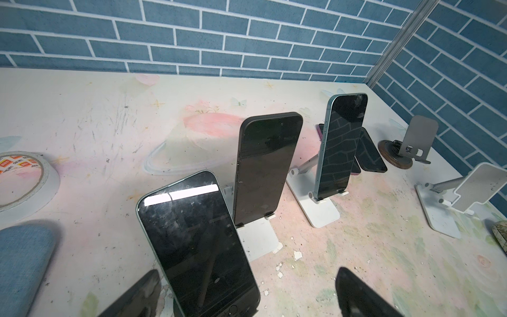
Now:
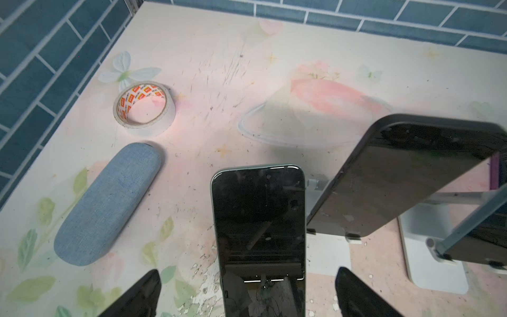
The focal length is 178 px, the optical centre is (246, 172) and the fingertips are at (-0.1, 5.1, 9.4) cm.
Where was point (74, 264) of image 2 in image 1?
out of view
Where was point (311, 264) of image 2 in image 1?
[250, 253]
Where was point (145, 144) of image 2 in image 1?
[22, 225]
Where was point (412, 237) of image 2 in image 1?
[303, 198]
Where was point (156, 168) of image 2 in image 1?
[50, 246]
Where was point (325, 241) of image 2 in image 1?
[253, 228]
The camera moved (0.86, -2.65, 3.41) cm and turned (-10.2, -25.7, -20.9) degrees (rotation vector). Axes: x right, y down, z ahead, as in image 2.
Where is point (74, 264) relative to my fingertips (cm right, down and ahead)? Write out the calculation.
Match in image 1: out of view, so can't triangulate
Depth ≈ 21.2 cm
Right of the camera ≈ -20.6 cm
Down from the camera ≈ 10.1 cm
From the fingertips = (right, down, depth) − fingertips = (-20.6, 10.1, 21.2) − (-0.1, 5.1, 9.4) = (-20.5, 5.0, 11.8) cm
Between the fingers? no
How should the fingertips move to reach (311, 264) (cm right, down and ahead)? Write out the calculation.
Match in image 1: (250, 253)
Lens distortion: small
Corrected for the turn = (250, 253) rotated by (10.2, 25.7, 20.9) degrees = (306, 233)
Parallax in y = 233 − 264 = -31 px
Pixels from centre = 233 − 172 = 61 px
Depth = (focal length × move down − pixels from centre × move ahead) / parallax = (178 × (-2.65) − 61 × 3.41) / (-31) = (-471.7 − 208.01) / (-31) = -679.71 / (-31) = 21.9 cm
Right of the camera ≈ 8.0 cm
Down from the camera ≈ 10.5 cm
From the fingertips = (right, down, depth) − fingertips = (8.0, 10.5, 21.9) − (-0.1, 5.1, 9.4) = (8.1, 5.4, 12.5) cm
Between the fingers? no
